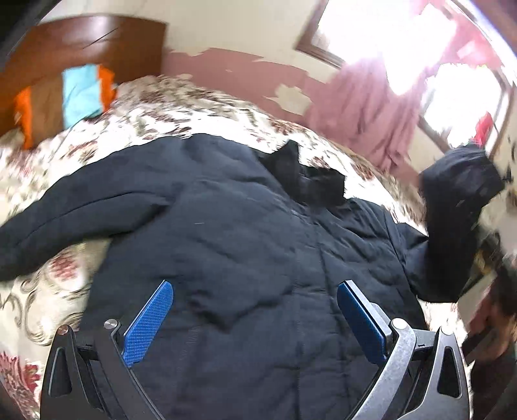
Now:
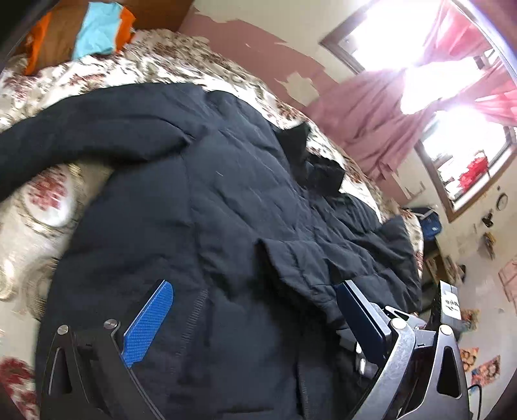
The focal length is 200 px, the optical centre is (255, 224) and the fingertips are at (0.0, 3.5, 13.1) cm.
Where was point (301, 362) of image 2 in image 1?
[301, 378]
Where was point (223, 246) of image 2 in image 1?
[208, 288]
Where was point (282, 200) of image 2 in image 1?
[273, 227]
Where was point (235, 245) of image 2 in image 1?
[221, 284]
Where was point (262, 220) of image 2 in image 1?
[251, 253]
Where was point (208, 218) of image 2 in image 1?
[192, 267]
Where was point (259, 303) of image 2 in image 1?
[252, 331]
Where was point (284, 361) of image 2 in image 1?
[282, 379]
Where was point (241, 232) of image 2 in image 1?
[227, 271]
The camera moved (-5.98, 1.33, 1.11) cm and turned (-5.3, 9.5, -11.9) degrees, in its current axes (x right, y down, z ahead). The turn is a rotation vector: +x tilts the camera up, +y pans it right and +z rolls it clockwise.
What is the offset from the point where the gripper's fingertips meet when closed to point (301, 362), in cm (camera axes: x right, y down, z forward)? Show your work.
Match in image 1: (301, 378)
Lens distortion: too large to triangulate
Depth ≈ 14.9 cm
Right of the camera ≈ 4.3 cm
Down from the camera ≈ 12.8 cm
From the fingertips = (right, down, depth) - fingertips = (4.3, 12.8, 14.9) - (0.0, 3.5, 13.1) = (4.3, 9.3, 1.8) cm
Between the fingers? no
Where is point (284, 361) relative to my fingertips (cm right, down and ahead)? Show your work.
Match in image 1: (282, 379)
Lens distortion: too large to triangulate
Depth ≈ 14.5 cm
Right of the camera ≈ 2.6 cm
Down from the camera ≈ 12.0 cm
From the fingertips = (right, down, depth) - fingertips = (2.6, 12.0, 14.5) - (0.0, 3.5, 13.1) = (2.6, 8.5, 1.4) cm
Between the fingers? no
